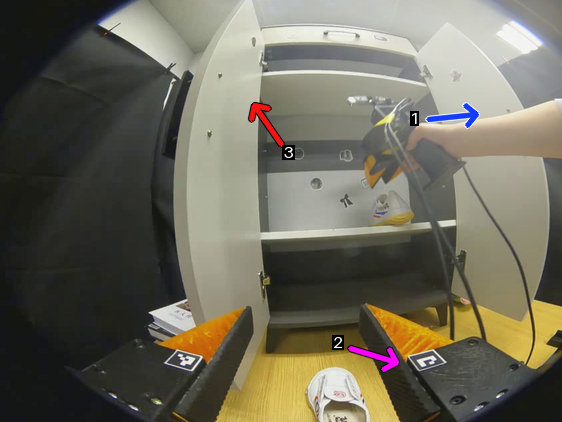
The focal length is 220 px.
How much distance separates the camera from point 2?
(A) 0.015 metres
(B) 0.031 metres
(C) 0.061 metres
C
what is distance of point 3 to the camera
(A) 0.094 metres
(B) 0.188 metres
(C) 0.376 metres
C
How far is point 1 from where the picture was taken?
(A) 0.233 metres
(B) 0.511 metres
A
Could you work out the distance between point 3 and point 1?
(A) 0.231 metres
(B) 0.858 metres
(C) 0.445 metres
C
